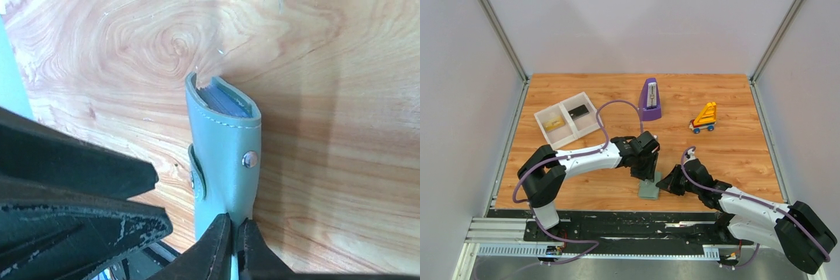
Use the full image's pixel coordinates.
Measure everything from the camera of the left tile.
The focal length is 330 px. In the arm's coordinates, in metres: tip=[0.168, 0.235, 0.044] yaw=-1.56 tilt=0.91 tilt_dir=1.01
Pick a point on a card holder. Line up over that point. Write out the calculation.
Card holder: at (226, 146)
Where the gripper would land: (286, 199)
Error right in the picture: about 0.003 m
Error up in the picture: about 0.038 m
Picture right, in the arm's axes = (cos(yaw), sin(yaw)) = (cos(-1.56), sin(-1.56)) = (0.011, -1.000)
Picture up, in the arm's axes = (-sin(yaw), cos(yaw)) = (1.000, 0.011)
Move = error right * picture right + error up * picture up = 0.003 * (0.011, -1.000) + 0.038 * (1.000, 0.011) = (0.038, -0.003) m
Goal = tip + move = (0.168, 0.235) + (0.038, -0.003) = (0.206, 0.232) m
Distance to move = sqrt(0.038^2 + (-0.003)^2) = 0.038 m
Lined up already (within 0.02 m)? 0.038 >= 0.02, so no
